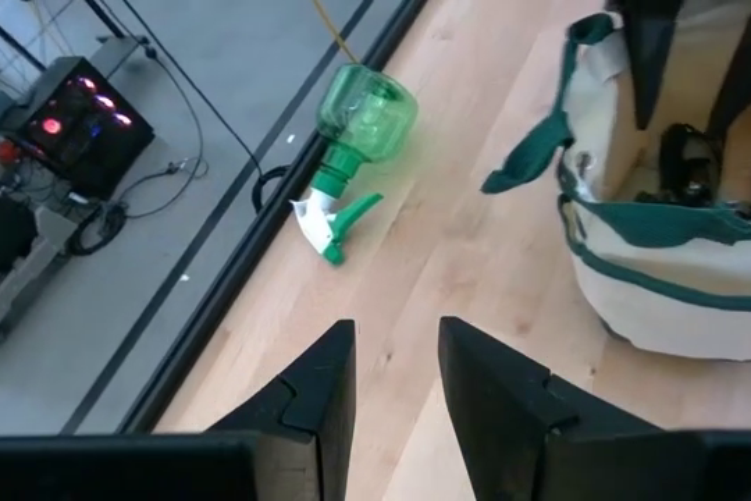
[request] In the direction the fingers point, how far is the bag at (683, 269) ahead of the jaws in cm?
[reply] approx. 9.5 centimeters
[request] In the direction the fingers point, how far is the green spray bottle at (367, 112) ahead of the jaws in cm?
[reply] approx. 32.7 centimeters
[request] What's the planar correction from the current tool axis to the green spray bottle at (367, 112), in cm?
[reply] right by 0.3 centimeters, up by 3.8 centimeters
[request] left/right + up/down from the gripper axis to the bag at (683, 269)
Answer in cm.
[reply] right by 14.2 centimeters, down by 2.1 centimeters
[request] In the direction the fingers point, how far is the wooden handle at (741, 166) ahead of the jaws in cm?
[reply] approx. 13.3 centimeters
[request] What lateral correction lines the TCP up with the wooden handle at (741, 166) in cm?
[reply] right by 18.8 centimeters
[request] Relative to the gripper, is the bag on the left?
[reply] no
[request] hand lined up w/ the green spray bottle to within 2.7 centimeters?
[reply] no
